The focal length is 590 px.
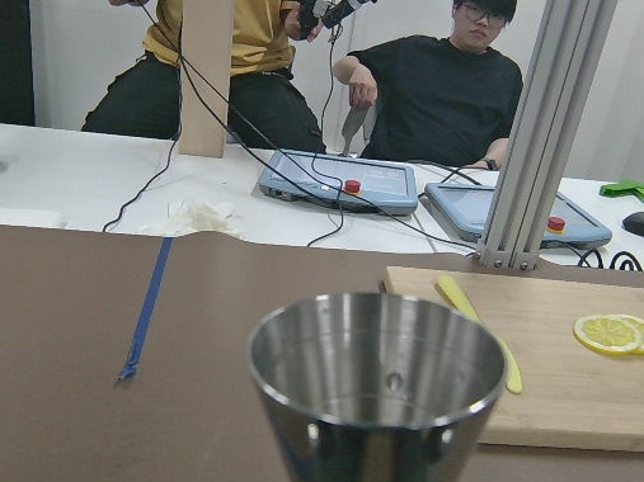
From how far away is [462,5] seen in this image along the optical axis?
1826 mm

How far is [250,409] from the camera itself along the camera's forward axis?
0.440m

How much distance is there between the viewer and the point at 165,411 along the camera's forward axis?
0.425 m

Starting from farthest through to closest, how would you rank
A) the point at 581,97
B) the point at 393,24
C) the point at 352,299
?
the point at 393,24 > the point at 581,97 > the point at 352,299

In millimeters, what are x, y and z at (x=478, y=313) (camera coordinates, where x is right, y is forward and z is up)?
(151, 574, -70)

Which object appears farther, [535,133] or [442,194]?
[442,194]

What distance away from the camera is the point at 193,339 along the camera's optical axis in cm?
50.5

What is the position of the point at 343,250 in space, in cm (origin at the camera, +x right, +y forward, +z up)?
(2.5, 69.4, -1.1)

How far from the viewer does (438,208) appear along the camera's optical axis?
43.63 inches

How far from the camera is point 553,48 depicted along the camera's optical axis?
594mm

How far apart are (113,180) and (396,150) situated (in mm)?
1045

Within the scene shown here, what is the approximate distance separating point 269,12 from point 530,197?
43.52 inches

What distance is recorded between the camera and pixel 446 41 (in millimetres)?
1954

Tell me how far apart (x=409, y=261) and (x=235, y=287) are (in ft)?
0.690

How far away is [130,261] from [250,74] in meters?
1.078

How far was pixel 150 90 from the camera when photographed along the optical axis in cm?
145.9

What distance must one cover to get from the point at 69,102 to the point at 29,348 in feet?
7.022

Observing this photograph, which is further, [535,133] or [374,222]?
[374,222]

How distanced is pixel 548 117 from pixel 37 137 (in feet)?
3.333

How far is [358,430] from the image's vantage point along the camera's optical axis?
17.1 cm

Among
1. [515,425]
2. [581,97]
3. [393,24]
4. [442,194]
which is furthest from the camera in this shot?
[393,24]

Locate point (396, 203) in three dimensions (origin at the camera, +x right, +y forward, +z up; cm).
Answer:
(13.6, 107.2, 6.8)

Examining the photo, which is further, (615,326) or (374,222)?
(374,222)
